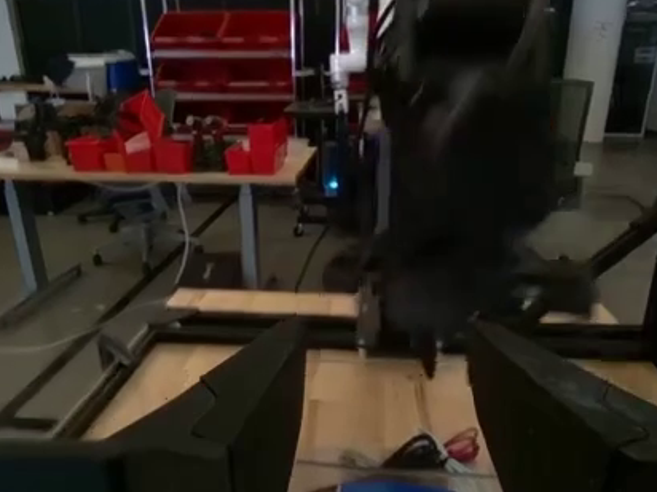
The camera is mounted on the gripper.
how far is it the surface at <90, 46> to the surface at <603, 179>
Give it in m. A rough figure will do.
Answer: 5.1 m.
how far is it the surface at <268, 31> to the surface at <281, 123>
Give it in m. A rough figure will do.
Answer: 2.4 m.
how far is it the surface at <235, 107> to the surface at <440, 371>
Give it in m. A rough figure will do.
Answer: 4.1 m.
